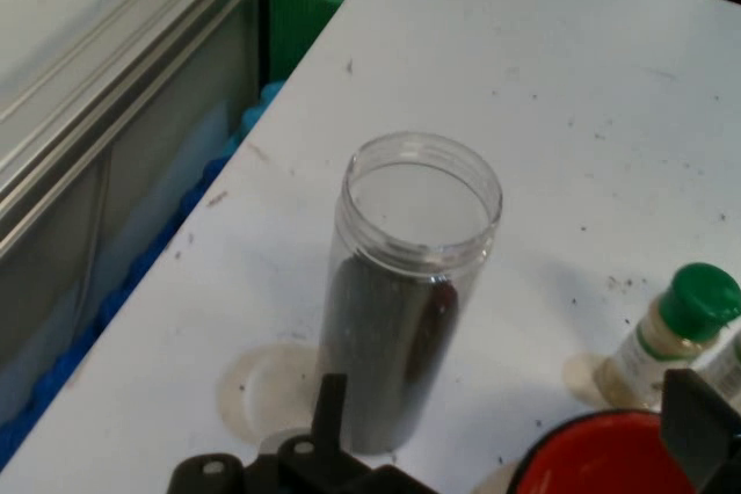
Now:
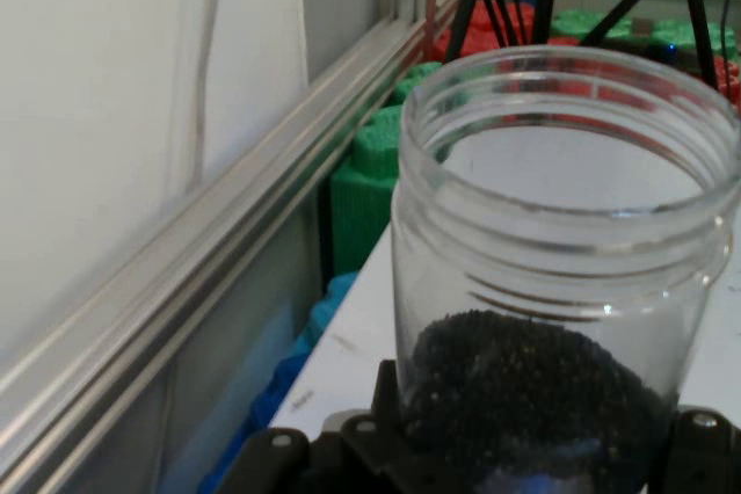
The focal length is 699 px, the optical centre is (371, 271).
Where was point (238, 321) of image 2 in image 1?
[172, 117]
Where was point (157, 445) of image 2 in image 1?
[93, 224]
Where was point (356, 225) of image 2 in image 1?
[293, 33]
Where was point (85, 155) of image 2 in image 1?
out of view
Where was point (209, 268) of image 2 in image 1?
[141, 67]
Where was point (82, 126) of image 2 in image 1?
out of view
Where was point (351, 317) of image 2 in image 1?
[269, 131]
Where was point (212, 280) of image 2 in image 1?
[144, 79]
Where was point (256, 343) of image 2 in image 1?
[190, 140]
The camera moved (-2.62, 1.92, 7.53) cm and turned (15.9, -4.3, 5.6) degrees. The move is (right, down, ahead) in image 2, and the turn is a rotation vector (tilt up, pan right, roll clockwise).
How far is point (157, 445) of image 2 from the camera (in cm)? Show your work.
Same point in image 1: (93, 224)
Lens distortion: small
Corrected for the turn = (93, 224) rotated by (-15.9, 4.3, -5.6) degrees = (152, 444)
Parallax in x = 152 - 157 = -5 px, too small to triangulate
Estimated depth: about 67.7 cm
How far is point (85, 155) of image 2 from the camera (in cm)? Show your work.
Same point in image 1: out of view, so can't triangulate
Estimated depth: about 52.3 cm
